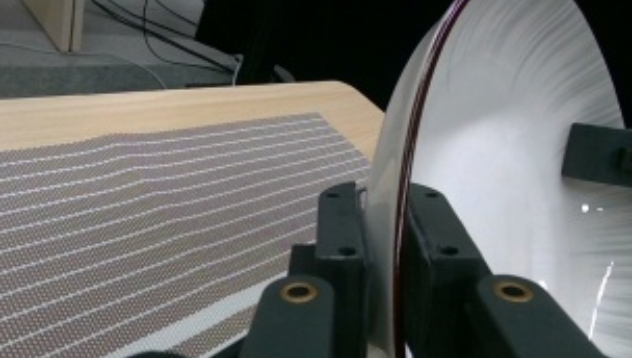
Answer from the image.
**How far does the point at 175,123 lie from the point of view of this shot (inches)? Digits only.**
14.8

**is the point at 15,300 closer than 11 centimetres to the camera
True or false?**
False

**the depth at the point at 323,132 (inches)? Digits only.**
18.0

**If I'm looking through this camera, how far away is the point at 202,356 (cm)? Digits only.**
23.2

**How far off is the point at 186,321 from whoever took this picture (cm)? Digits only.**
24.3

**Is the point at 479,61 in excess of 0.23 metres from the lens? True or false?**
False

